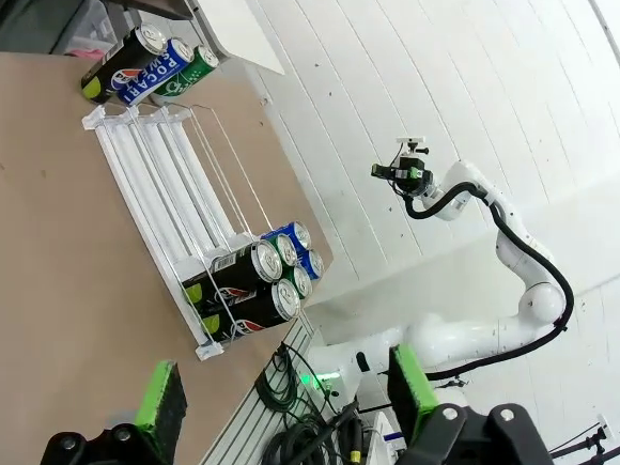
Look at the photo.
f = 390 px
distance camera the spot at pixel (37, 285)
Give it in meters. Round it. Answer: 0.3
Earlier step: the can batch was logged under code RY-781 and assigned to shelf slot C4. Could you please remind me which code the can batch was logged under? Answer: The can batch was logged under code RY-781.
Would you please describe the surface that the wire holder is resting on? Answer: It is resting on a plain brown, flat tabletop.
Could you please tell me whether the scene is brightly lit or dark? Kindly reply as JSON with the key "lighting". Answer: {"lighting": "brightly lit"}
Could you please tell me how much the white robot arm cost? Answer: Can't tell from the photo.
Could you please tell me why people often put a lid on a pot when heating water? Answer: A lid traps heat and steam, so the water boils sooner and less energy is used.
